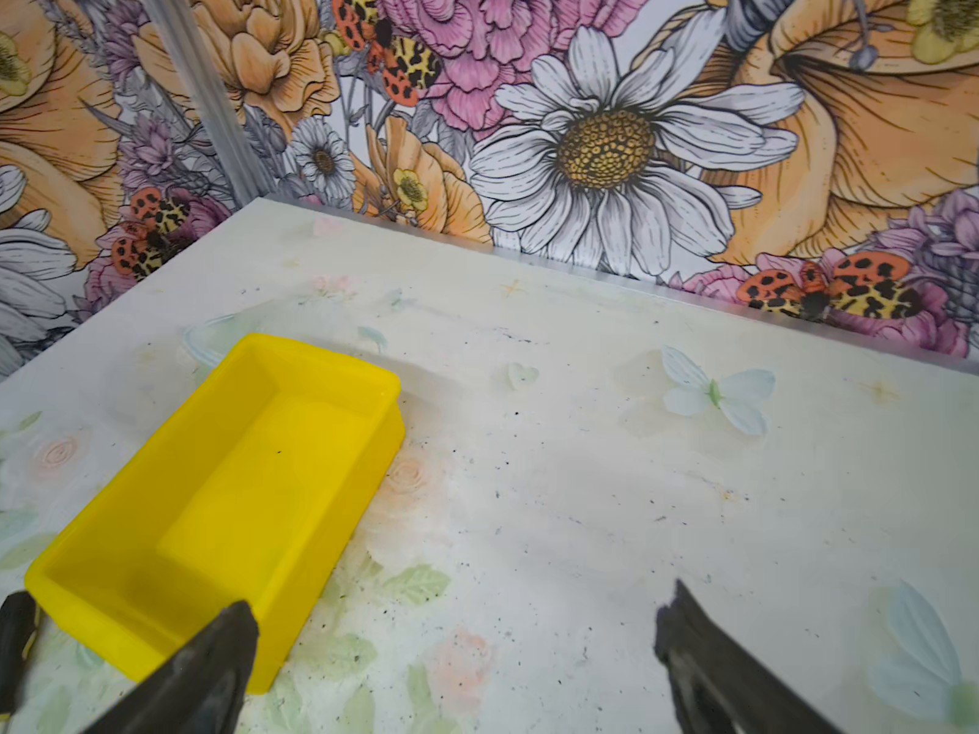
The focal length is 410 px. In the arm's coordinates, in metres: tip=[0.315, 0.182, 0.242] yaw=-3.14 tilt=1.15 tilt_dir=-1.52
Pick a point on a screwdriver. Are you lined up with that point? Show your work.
Screwdriver: pixel (18, 618)
Going straight down, the gripper lands at: (491, 701)
Offset right in the image ≈ -0.370 m
Offset up in the image ≈ 0.054 m
Image right, in the arm's axes = (cos(yaw), sin(yaw)) = (cos(-3.14), sin(-3.14)) = (-1.000, -0.002)
Image up, in the arm's axes = (-sin(yaw), cos(yaw)) = (0.002, -1.000)
Move = offset right × image right + offset up × image up = -0.370 × (-1.000, -0.002) + 0.054 × (0.002, -1.000) = (0.370, -0.053) m
Target = tip + move = (0.315, 0.182) + (0.370, -0.053) = (0.685, 0.129) m
Distance to move = √(0.370² + (-0.053)²) = 0.374 m
Lined up (within 0.02 m)? 0.374 ≥ 0.02, so no
